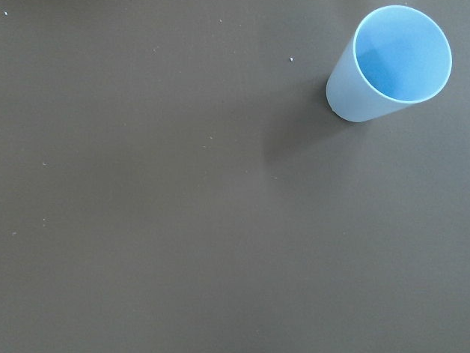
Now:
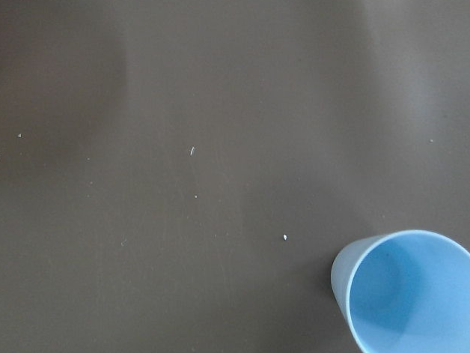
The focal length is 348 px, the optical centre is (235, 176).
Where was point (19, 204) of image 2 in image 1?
[60, 8]
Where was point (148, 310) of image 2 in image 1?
[174, 105]
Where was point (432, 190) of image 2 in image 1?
hidden
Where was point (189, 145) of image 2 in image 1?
out of view
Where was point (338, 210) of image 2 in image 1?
[333, 44]
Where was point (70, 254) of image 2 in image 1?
[106, 53]
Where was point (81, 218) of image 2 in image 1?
[118, 25]
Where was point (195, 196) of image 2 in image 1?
[220, 20]
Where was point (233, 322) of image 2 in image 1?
[245, 120]
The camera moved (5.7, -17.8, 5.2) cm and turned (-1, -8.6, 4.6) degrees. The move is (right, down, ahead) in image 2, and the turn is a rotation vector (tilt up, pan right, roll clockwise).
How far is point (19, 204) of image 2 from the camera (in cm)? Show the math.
Same point in image 1: (60, 8)
Lens distortion: small
Corrected for the turn = (60, 8) rotated by (1, 8.6, -4.6) degrees = (108, 23)
Shift in y = 23 - 204 = -181 px
Pixels from centre = 23 - 176 = -153 px
Depth = (focal length * move down - pixels from centre * move ahead) / shift = (348 * (-17.8) - (-153) * 5.2) / (-181) = (-6194.4 - (-795.6)) / (-181) = -5398.8 / (-181) = 29.8 cm
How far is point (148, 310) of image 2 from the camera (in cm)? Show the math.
Same point in image 1: (174, 105)
Lens distortion: small
Corrected for the turn = (174, 105) rotated by (1, 8.6, -4.6) degrees = (221, 103)
Shift in y = 103 - 310 = -207 px
Pixels from centre = 103 - 176 = -73 px
Depth = (focal length * move down - pixels from centre * move ahead) / shift = (348 * (-17.8) - (-73) * 5.2) / (-207) = (-6194.4 - (-379.6)) / (-207) = -5814.8 / (-207) = 28.1 cm
